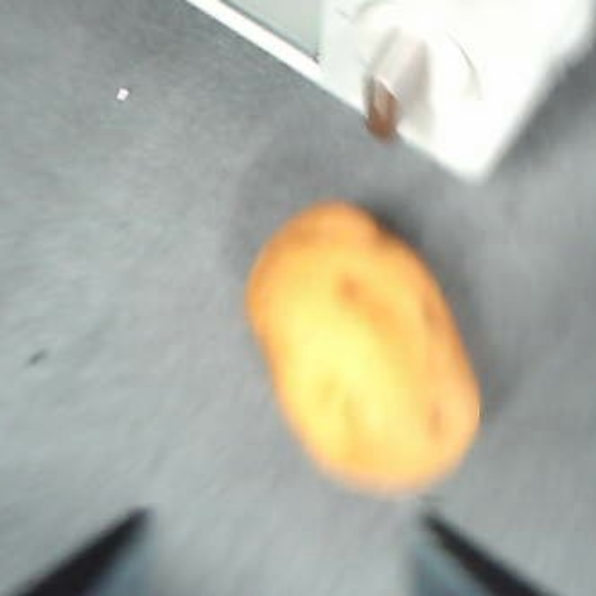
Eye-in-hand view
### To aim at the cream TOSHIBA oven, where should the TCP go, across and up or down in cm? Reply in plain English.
Move the gripper 4.1cm to the right and 7.6cm up.

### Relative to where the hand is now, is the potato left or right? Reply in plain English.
Looks like right.

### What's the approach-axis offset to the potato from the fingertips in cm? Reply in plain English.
That'd be 12.0cm.

